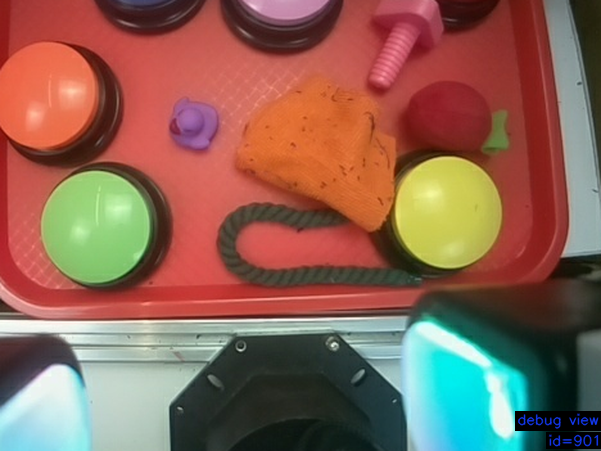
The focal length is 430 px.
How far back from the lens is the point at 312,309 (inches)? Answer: 11.3
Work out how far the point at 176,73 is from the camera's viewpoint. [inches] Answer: 11.2
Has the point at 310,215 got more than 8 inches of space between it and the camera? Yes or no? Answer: Yes.
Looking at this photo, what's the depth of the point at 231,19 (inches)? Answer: 10.9
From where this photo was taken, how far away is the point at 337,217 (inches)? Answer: 11.4
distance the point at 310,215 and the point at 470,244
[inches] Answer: 4.0
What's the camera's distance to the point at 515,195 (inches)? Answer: 12.4
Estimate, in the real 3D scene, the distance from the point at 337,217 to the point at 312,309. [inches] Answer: 2.5
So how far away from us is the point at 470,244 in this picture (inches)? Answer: 10.8
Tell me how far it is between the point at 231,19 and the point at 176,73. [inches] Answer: 2.1
